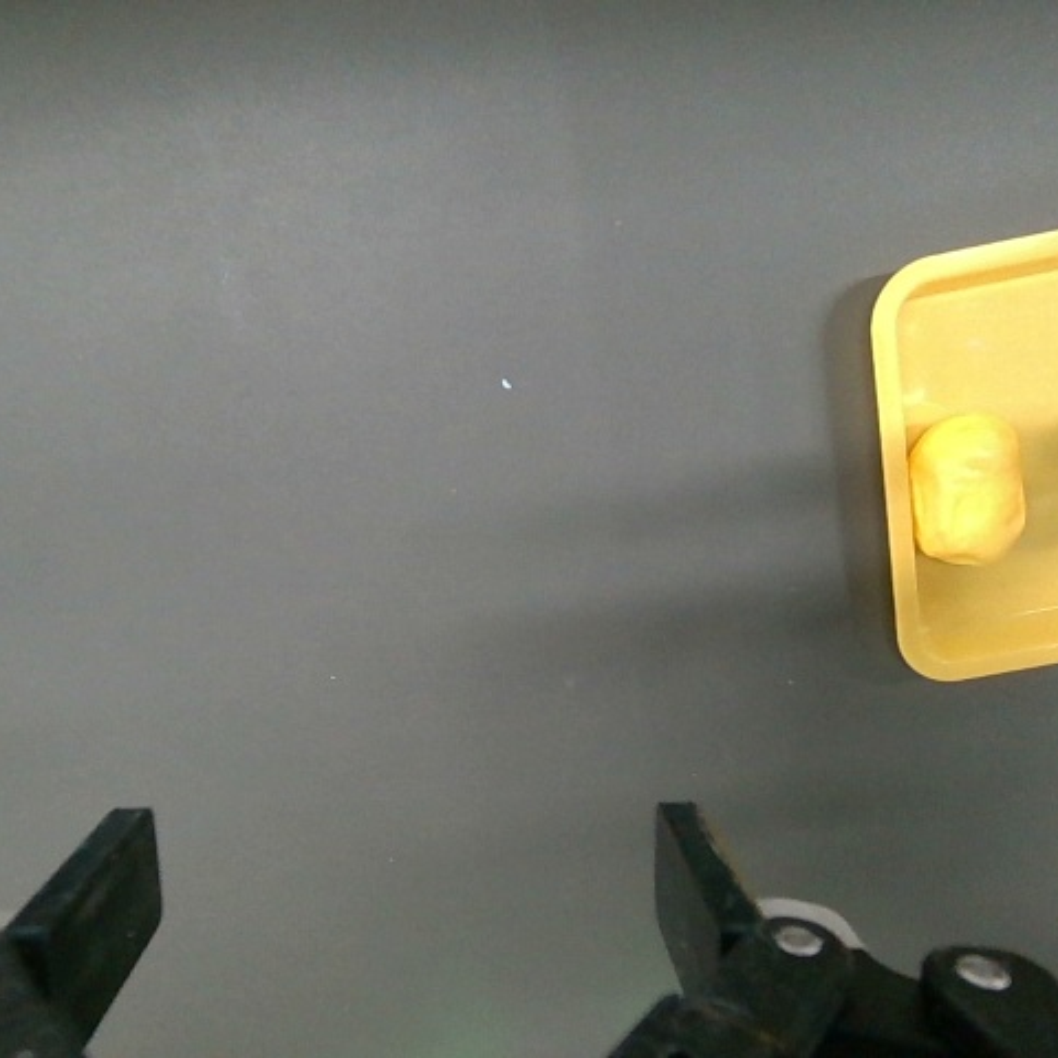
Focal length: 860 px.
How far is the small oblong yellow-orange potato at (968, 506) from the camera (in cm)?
50.6
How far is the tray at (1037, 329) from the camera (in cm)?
53.1
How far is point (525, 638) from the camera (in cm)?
56.6
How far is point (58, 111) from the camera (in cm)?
49.6
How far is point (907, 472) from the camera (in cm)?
51.0
